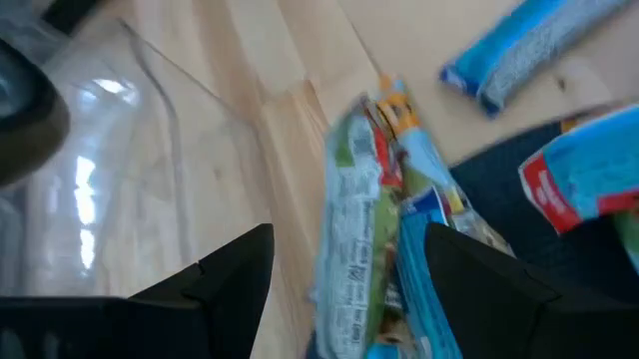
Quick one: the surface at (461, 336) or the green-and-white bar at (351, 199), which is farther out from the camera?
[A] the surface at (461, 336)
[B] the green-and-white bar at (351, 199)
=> B
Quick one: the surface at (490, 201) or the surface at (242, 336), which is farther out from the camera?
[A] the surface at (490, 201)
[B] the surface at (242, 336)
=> A
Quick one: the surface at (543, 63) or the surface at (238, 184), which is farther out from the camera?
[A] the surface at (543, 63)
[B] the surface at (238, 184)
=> B
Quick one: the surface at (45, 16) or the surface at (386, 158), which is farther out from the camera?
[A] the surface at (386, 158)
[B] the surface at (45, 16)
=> B
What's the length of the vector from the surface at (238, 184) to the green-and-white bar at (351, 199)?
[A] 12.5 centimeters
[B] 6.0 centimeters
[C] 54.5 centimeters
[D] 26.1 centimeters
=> A
